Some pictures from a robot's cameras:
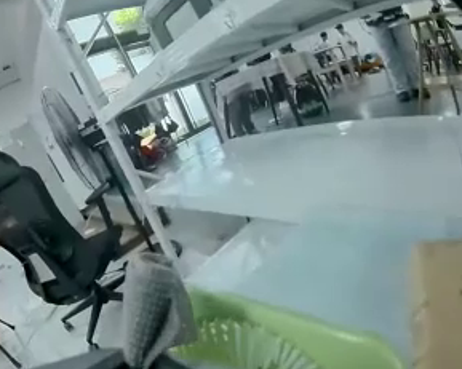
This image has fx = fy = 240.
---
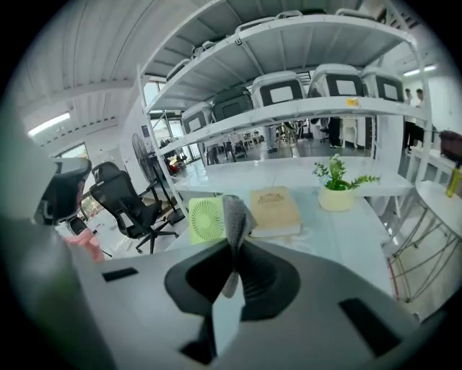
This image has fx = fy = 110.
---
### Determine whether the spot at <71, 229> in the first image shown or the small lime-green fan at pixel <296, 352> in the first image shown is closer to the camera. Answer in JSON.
{"estimate": "small lime-green fan at pixel <296, 352> in the first image shown"}

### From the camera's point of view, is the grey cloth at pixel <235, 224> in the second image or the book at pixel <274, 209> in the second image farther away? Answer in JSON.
{"estimate": "book"}

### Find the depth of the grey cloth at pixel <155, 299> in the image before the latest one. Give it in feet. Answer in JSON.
{"estimate_ft": 0.3}

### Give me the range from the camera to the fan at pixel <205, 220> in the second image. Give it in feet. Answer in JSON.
{"estimate_ft": 0.9}

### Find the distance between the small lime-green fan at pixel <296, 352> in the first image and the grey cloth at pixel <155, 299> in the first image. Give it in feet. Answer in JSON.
{"estimate_ft": 0.2}

